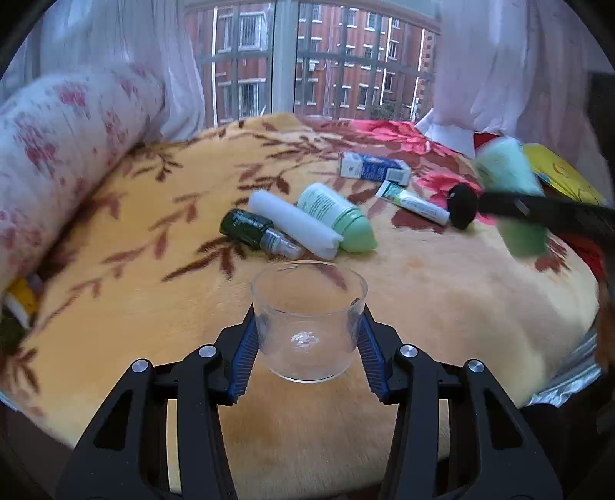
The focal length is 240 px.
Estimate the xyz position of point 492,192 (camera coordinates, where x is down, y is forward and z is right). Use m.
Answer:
(-0.038, 0.118, 0.121)

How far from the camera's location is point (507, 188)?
10.9 cm

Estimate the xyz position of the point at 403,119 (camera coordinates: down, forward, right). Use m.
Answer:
(-0.465, 0.706, 0.336)

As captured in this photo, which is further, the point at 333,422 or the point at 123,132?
the point at 123,132

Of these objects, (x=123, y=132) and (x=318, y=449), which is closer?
(x=318, y=449)

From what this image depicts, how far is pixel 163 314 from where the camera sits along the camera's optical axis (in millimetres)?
155

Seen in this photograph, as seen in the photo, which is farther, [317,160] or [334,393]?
[317,160]

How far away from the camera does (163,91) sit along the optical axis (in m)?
0.433

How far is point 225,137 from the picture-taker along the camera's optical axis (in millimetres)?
479

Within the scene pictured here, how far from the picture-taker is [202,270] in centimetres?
20.2

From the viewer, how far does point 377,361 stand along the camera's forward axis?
7.6cm

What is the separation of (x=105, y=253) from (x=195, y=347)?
0.189 m

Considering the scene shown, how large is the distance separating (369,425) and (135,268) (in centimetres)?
24.2

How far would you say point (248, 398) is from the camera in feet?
0.374

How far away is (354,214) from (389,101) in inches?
26.77

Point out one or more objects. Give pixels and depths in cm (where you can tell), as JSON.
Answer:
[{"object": "blanket", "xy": [442, 299], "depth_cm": 17.8}, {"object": "clear plastic cup", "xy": [307, 319]}]

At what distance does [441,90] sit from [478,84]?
0.148m

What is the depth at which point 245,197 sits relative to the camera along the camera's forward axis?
11.71 inches
